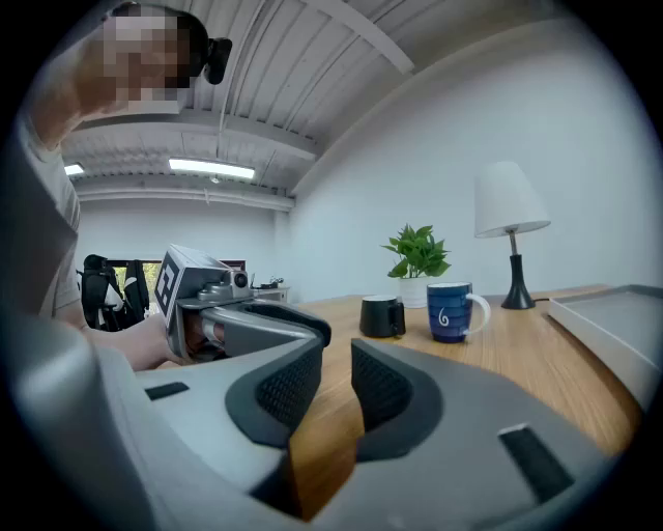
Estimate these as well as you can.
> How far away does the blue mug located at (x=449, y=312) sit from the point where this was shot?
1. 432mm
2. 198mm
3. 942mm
2.
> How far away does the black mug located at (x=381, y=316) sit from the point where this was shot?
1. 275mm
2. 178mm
1.
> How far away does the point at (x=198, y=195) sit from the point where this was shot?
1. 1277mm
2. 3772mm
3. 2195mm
3.
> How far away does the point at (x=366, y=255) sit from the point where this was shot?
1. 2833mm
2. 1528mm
2.
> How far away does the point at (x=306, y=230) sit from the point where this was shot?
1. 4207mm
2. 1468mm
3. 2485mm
3.
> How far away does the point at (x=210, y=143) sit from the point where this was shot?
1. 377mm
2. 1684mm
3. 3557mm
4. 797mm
2.
